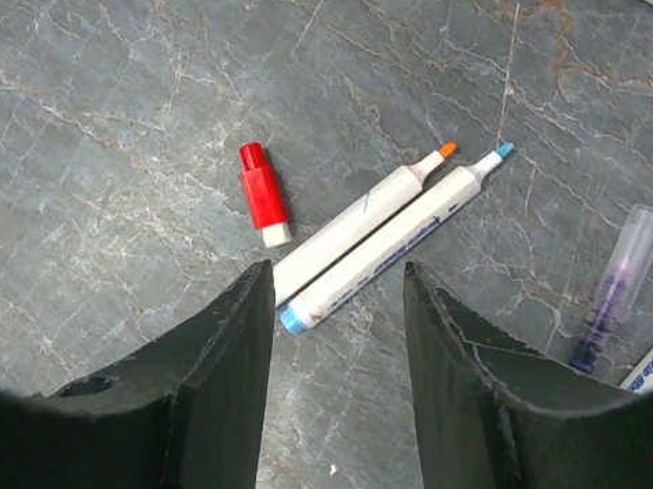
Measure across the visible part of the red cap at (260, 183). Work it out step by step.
Actual size ≈ 4.1 cm
Edges: (249, 144), (279, 245)
Apparent size = √((279 - 249)² + (245 - 144)²) = 105 px
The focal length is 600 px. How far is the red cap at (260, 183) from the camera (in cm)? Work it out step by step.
Depth = focal length · actual size / apparent size = 600 · 4.1 / 105 = 23.4 cm
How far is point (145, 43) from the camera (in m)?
0.248
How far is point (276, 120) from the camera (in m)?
0.243
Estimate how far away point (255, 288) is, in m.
0.120
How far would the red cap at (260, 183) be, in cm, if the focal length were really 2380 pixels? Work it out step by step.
Depth = focal length · actual size / apparent size = 2380 · 4.1 / 105 = 92.9 cm
